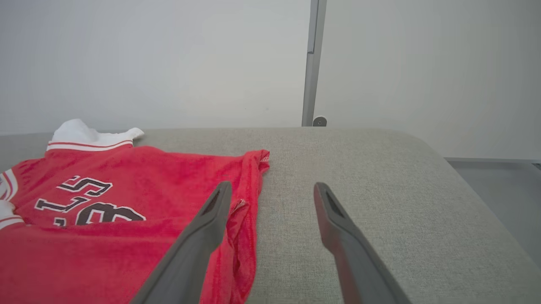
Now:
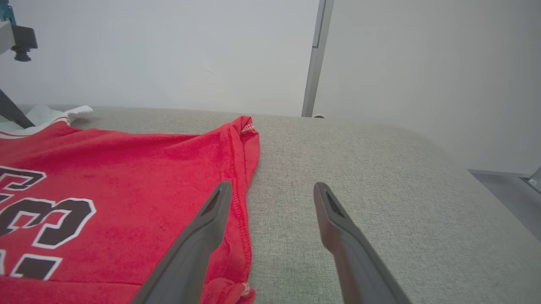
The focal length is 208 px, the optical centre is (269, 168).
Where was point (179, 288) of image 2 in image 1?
on the gripper
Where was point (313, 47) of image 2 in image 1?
[309, 53]
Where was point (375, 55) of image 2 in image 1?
[372, 55]
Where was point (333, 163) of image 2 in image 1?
[322, 179]
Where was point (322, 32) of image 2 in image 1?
[316, 40]
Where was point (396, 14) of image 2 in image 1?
[389, 13]
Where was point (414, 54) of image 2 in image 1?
[411, 51]
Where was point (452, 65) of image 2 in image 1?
[452, 58]
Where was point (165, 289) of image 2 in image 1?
on the gripper
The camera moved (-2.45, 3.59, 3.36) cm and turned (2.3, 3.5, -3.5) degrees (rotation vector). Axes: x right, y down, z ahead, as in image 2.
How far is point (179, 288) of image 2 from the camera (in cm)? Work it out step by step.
Same point in image 1: it moves with the camera, so can't triangulate
Estimated depth ~ 5.8 cm
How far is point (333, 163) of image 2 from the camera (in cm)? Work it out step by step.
Same point in image 1: (322, 179)
Lens distortion: small
Corrected for the turn = (322, 179) rotated by (-2.3, -3.5, 3.5) degrees = (308, 190)
Parallax in y = 190 - 163 = 27 px
Pixels from centre = 190 - 168 = 22 px
Depth = (focal length * move down - pixels from centre * move ahead) / parallax = (208 * 3.59 - 22 * 3.36) / 27 = (746.72 - 73.92) / 27 = 672.8 / 27 = 24.9 cm
